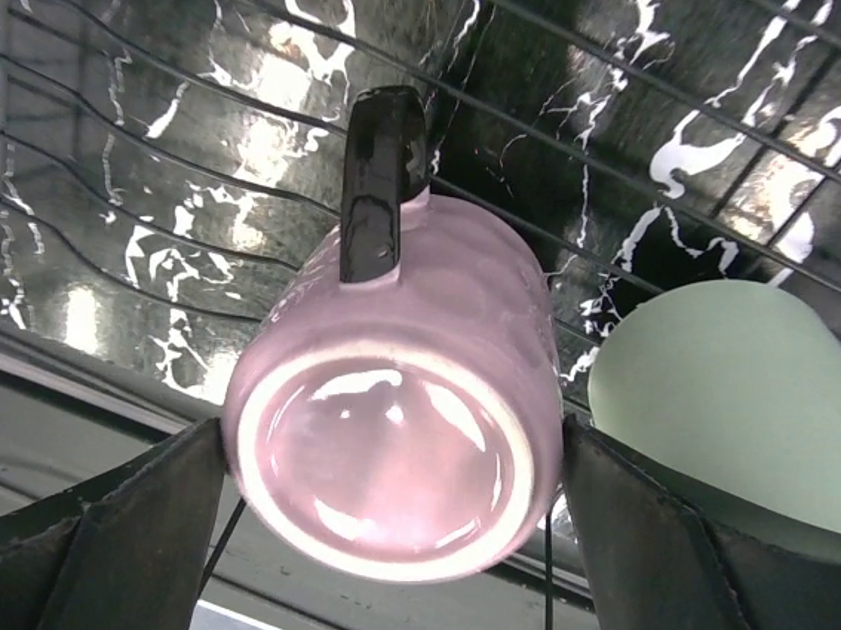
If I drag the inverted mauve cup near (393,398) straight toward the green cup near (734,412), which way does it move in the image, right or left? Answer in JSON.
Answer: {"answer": "right"}
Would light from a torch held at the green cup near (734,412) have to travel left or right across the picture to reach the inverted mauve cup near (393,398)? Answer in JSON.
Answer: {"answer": "left"}
